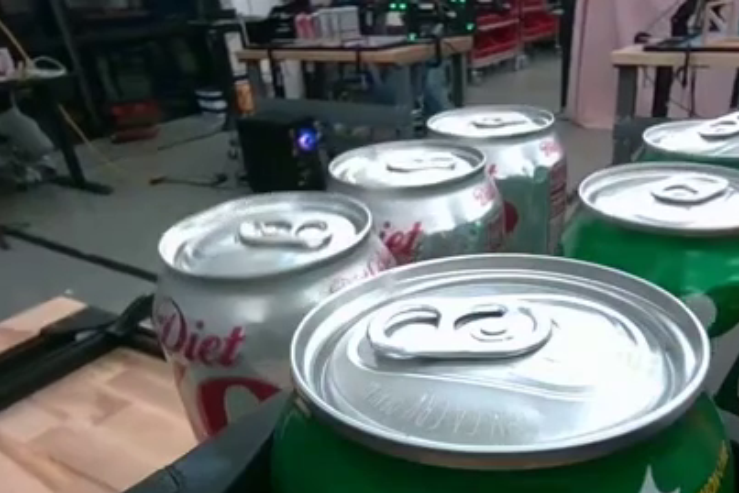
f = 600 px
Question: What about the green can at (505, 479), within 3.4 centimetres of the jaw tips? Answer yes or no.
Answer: No.

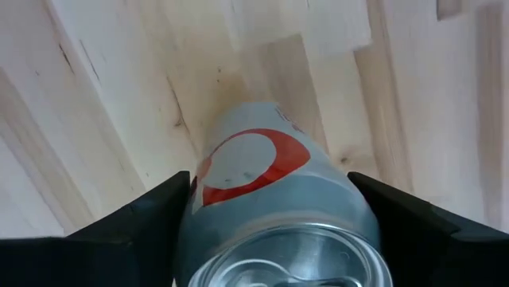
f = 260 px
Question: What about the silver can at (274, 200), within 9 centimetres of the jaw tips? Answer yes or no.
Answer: Yes.

